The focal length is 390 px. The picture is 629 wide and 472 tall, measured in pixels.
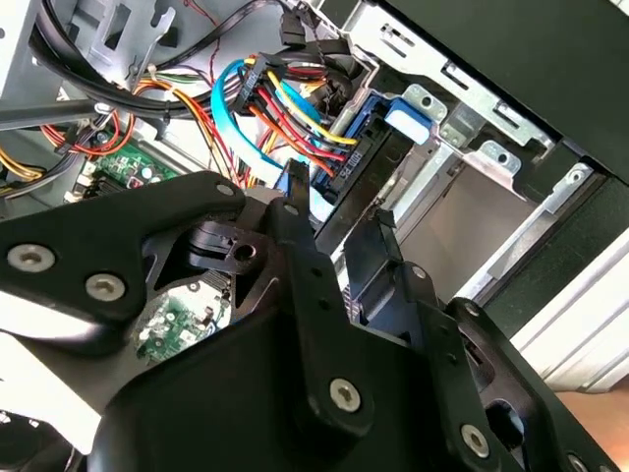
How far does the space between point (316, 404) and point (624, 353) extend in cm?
41.6

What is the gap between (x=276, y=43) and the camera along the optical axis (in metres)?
0.279

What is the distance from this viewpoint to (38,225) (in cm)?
6.9

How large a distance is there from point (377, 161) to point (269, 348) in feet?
0.339

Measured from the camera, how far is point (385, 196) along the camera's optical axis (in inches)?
6.49

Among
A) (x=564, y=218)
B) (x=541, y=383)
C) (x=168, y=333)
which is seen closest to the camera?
(x=541, y=383)

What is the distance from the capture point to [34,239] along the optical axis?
0.067 metres

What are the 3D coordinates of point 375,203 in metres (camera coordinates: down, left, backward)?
(-0.013, -0.026, -0.164)

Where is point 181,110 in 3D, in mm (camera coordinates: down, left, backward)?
(-79, 84, -248)

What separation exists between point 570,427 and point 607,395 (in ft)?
1.234

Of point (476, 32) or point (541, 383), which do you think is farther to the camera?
point (476, 32)

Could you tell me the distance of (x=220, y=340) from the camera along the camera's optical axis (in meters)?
0.071

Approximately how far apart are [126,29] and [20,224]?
0.214 meters

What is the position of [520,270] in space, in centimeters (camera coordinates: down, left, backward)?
(1.4, -7.8, -14.6)

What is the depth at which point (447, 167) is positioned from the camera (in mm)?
304

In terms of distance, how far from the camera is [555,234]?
141 mm

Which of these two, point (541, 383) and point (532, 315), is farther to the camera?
point (532, 315)

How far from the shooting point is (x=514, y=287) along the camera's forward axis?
0.148 metres

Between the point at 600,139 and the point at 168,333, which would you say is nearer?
the point at 600,139

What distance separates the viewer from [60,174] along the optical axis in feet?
1.025

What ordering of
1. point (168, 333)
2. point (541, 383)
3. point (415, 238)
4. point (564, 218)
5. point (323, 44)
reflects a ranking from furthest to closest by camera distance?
point (168, 333) → point (415, 238) → point (323, 44) → point (564, 218) → point (541, 383)
